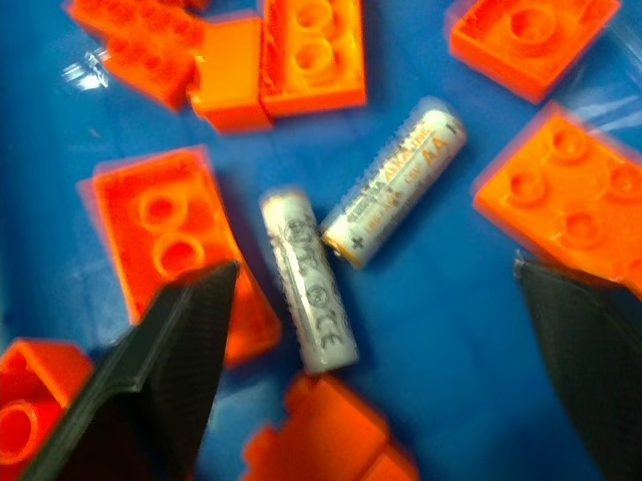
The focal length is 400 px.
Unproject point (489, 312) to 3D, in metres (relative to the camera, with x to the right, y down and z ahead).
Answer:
(0.047, 0.020, 0.107)

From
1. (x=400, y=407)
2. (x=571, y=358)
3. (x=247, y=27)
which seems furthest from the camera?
(x=247, y=27)

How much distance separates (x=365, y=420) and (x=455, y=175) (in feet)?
0.243

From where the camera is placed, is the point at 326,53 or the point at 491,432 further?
the point at 326,53

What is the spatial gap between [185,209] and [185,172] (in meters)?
0.013

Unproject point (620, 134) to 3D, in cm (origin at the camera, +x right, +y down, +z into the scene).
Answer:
(9.0, -3.1, 11.6)

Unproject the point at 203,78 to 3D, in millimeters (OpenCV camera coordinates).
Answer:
(-36, -52, 126)

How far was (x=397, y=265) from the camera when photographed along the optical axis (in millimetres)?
114

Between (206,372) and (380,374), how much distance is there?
0.049 m

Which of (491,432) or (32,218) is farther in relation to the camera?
(32,218)

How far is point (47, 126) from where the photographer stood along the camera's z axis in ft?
0.470

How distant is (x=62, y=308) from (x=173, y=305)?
0.071 metres

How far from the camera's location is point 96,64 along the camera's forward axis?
15.0 centimetres

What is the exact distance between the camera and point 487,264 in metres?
0.111

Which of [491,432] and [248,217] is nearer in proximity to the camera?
[491,432]

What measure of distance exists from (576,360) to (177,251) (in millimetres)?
98

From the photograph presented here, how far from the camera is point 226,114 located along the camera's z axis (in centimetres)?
12.6

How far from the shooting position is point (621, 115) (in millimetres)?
117

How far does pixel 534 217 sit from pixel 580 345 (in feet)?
0.117

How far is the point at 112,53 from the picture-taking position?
0.136 m

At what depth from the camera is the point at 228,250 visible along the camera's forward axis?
11.1 centimetres

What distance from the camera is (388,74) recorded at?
0.133 metres

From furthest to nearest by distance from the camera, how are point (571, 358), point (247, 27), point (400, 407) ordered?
1. point (247, 27)
2. point (400, 407)
3. point (571, 358)
